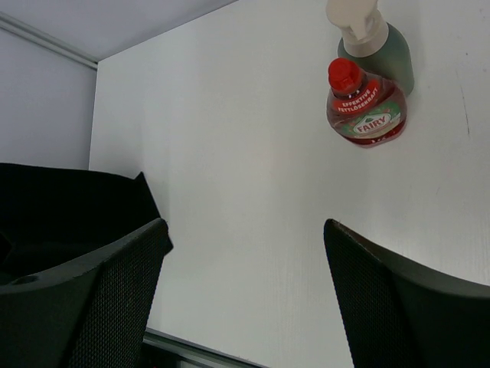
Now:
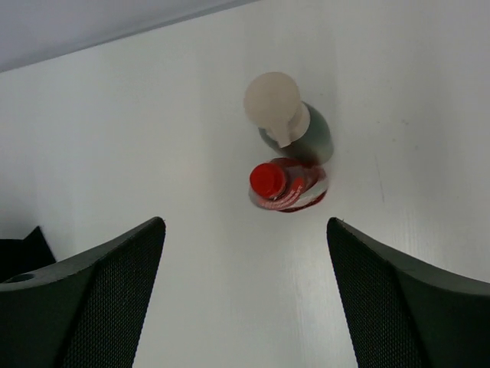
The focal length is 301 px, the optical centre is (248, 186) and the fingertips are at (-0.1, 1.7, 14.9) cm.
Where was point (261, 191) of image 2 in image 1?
[337, 77]
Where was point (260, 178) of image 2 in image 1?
[337, 65]
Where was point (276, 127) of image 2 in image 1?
[354, 22]
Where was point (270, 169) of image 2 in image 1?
[347, 61]
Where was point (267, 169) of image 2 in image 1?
[344, 60]
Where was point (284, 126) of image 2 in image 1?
[361, 20]
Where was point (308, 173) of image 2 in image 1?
[385, 82]
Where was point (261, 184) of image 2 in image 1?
[338, 71]
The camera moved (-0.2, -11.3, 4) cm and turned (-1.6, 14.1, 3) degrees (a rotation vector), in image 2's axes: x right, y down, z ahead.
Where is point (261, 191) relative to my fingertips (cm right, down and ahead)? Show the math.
Same point in image 1: (337, 77)
Lens distortion: small
Corrected for the turn = (337, 77) rotated by (1.6, -14.1, -3) degrees = (255, 69)
Disparity in y = 69 - 191 = -122 px
Pixels from centre = 69 - 186 = -117 px
Depth = (focal length · move down - pixels from centre · move ahead) / disparity = (301 · (-11.3) - (-117) · 4) / (-122) = (-3401.3 - (-468)) / (-122) = -2933.3 / (-122) = 24.0 cm
Right of the camera = (x - centre x) · depth / focal length = (261 - 248) · 24.0 / 301 = 1.0 cm
Down from the camera = (y - centre y) · depth / focal length = (191 - 186) · 24.0 / 301 = 0.4 cm
From the fingertips = (right, down, depth) - fingertips = (1.0, 0.4, 24.0) - (-0.1, 1.7, 14.9) = (1.1, -1.3, 9.1) cm
Would the fingertips close on that exact spot? no
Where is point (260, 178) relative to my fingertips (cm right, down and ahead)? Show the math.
Same point in image 1: (337, 65)
Lens distortion: small
Corrected for the turn = (337, 65) rotated by (1.6, -14.1, -3) degrees = (255, 57)
Disparity in y = 57 - 178 = -121 px
Pixels from centre = 57 - 186 = -129 px
Depth = (focal length · move down - pixels from centre · move ahead) / disparity = (301 · (-11.3) - (-129) · 4) / (-121) = (-3401.3 - (-516)) / (-121) = -2885.3 / (-121) = 23.8 cm
Right of the camera = (x - centre x) · depth / focal length = (260 - 248) · 23.8 / 301 = 0.9 cm
Down from the camera = (y - centre y) · depth / focal length = (178 - 186) · 23.8 / 301 = -0.6 cm
From the fingertips = (right, down, depth) - fingertips = (0.9, -0.6, 23.8) - (-0.1, 1.7, 14.9) = (1.0, -2.3, 8.9) cm
Would the fingertips close on that exact spot? no
